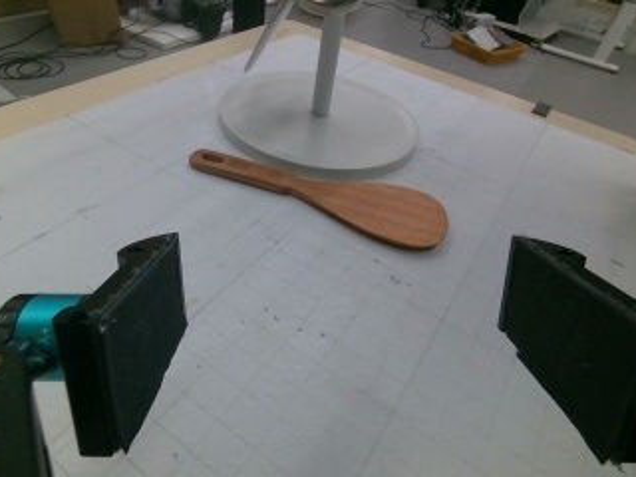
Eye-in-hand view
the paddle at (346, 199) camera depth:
35.4 cm
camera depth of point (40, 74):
161.9 cm
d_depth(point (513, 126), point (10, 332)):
45.8 cm
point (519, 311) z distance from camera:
9.6 cm
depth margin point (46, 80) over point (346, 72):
102.1 cm
